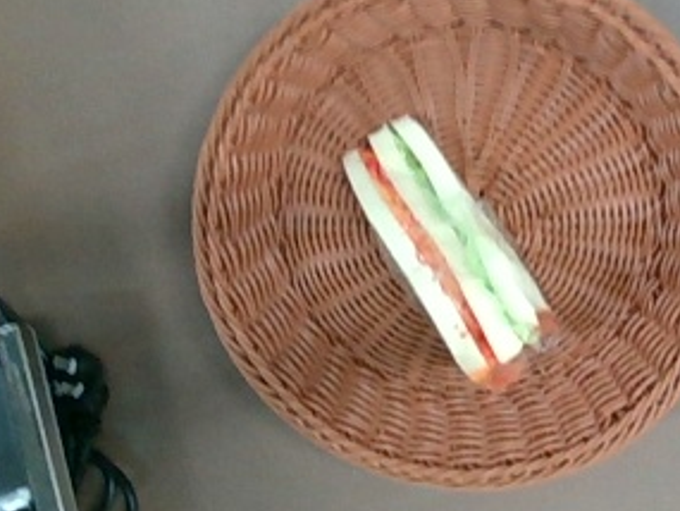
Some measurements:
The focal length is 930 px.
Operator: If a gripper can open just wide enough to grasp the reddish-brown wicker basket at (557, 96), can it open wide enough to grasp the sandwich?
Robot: Yes
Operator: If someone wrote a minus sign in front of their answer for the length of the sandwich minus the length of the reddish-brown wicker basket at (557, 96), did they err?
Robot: No
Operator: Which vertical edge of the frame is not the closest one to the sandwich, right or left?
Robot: Left
